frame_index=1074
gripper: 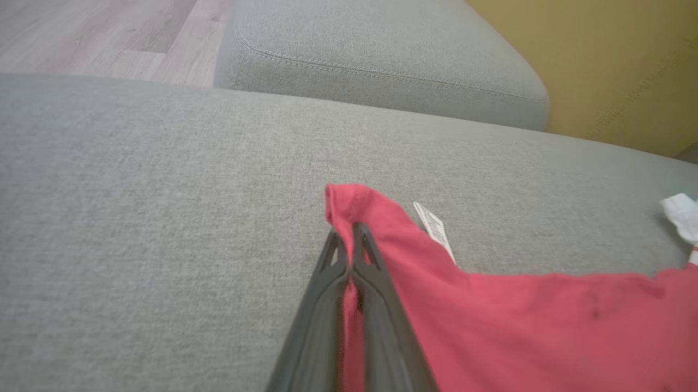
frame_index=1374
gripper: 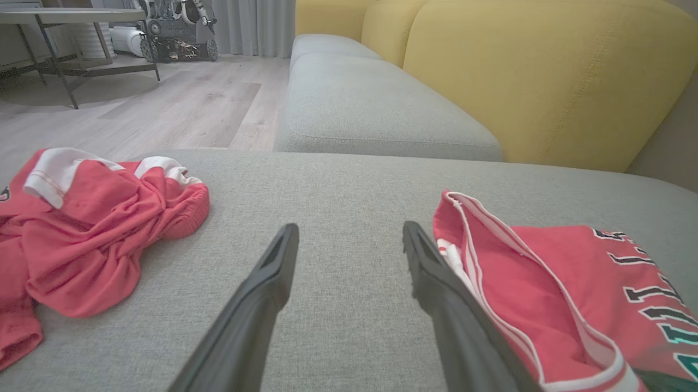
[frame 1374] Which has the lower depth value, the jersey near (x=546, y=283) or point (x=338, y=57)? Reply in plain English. The jersey near (x=546, y=283).
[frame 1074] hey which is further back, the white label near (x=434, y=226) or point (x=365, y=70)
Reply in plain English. That's point (x=365, y=70).
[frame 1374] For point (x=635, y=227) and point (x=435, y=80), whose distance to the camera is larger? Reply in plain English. Farther: point (x=435, y=80)
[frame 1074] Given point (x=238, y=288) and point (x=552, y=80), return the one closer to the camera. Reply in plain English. Point (x=238, y=288), I think.
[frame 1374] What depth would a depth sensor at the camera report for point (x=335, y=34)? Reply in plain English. Somewhere near 249.6 centimetres.
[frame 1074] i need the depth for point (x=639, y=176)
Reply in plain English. Around 25.0 centimetres.
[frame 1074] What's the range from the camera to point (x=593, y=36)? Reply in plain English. Close to 43.5 centimetres.
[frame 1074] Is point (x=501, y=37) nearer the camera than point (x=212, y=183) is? no
